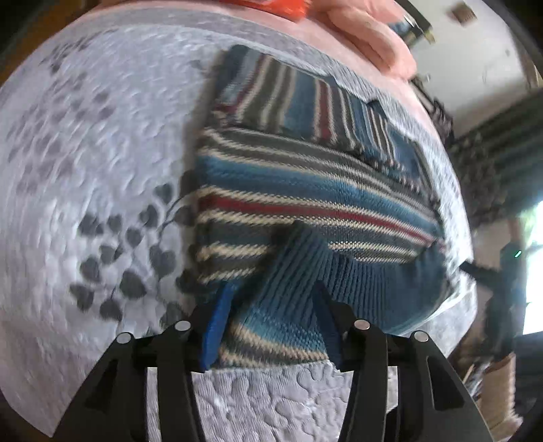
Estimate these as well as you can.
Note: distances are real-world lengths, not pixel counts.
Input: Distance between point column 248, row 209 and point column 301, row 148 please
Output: I get 11 cm.
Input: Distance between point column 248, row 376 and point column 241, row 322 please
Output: I get 7 cm.
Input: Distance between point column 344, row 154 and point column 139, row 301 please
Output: I get 29 cm.
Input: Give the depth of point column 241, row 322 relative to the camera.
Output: Looks like 14 cm.
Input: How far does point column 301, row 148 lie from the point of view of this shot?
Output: Roughly 22 cm from the viewpoint.
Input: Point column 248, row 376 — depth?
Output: 15 cm, roughly.
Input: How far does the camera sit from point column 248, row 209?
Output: 18 cm.
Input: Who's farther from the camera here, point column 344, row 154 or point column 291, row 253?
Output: Point column 344, row 154 is the farther one.
